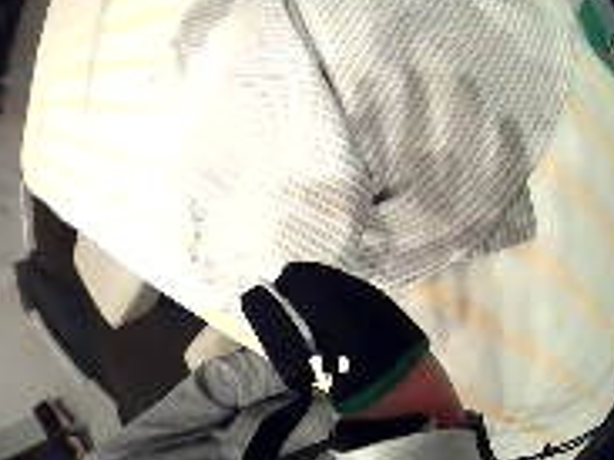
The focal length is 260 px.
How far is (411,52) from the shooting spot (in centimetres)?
15.2

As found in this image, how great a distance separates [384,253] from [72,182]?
0.49 m

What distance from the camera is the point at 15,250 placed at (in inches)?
65.39

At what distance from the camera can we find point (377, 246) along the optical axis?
18.3 cm

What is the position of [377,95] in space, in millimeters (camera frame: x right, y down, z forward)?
(50, -86, 163)

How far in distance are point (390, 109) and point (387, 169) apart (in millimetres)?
39

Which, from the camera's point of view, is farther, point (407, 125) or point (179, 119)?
point (179, 119)

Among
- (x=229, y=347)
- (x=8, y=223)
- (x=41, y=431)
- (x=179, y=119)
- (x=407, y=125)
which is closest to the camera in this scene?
(x=407, y=125)

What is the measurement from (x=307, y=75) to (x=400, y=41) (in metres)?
0.07

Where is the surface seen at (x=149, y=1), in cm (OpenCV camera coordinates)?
(-17.8, -30.5, 22.2)

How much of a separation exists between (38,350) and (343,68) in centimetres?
405.3

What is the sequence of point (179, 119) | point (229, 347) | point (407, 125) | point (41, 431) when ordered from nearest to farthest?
1. point (407, 125)
2. point (179, 119)
3. point (229, 347)
4. point (41, 431)

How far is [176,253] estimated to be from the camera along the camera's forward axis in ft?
0.87

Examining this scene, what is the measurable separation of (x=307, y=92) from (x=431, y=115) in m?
0.08

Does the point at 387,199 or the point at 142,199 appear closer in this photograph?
the point at 387,199

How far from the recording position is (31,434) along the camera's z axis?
106.8 centimetres

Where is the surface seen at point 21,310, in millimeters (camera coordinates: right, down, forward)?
(-3627, 1131, 1952)

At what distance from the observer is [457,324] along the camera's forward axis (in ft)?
0.63

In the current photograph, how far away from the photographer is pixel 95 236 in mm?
326

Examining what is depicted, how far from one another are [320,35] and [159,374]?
1820mm

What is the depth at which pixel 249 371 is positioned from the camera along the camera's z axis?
450 mm

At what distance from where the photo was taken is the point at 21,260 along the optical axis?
176.7 cm

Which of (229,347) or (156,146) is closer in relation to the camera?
(156,146)
